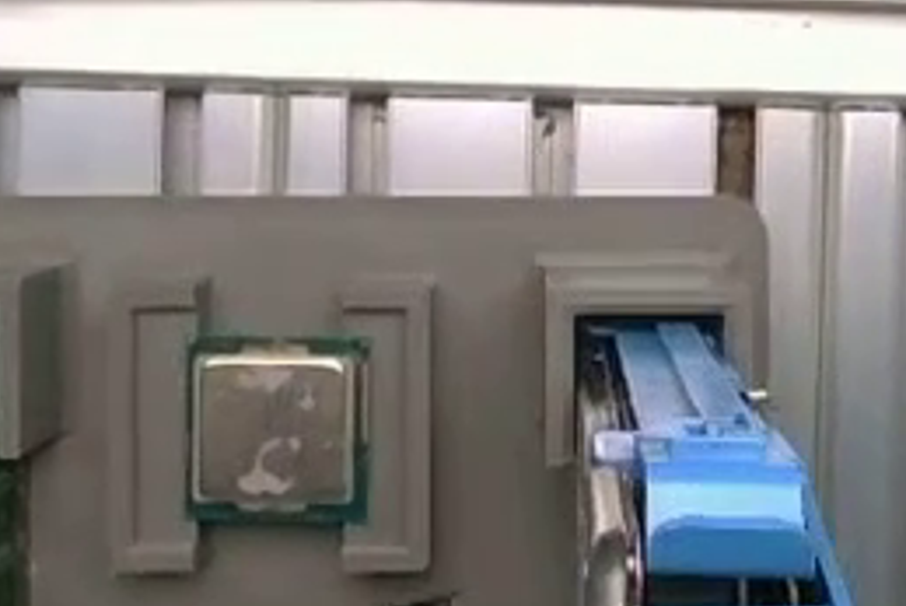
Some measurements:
- Asked which side of the processor chip at pixel column 278, row 432 the grey fixture is on, which answer would be a lie, right or left?
1. left
2. right
- 1
- If a line-scan sensor read this frame column by column starting from the right edge, which would it capture first, the grey fixture or the processor chip at pixel column 278, row 432?
1. the grey fixture
2. the processor chip
- 1
